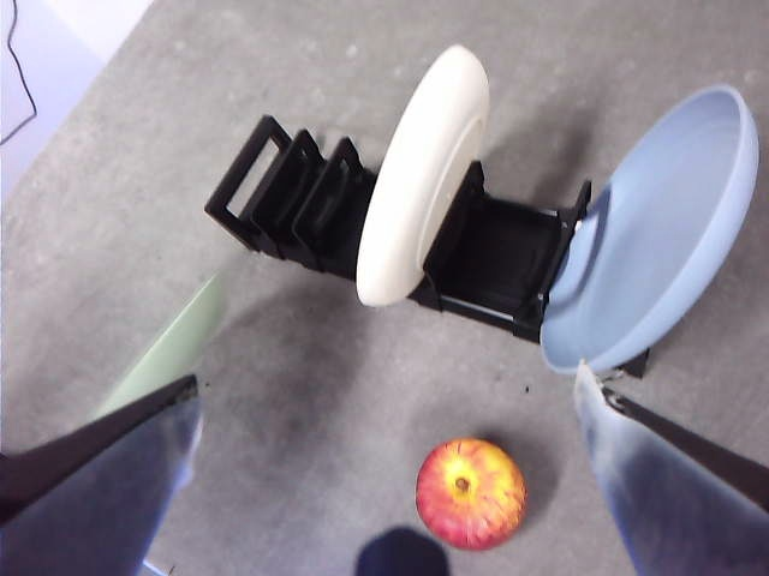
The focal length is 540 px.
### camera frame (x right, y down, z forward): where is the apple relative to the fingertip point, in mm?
(50, 104, 213)

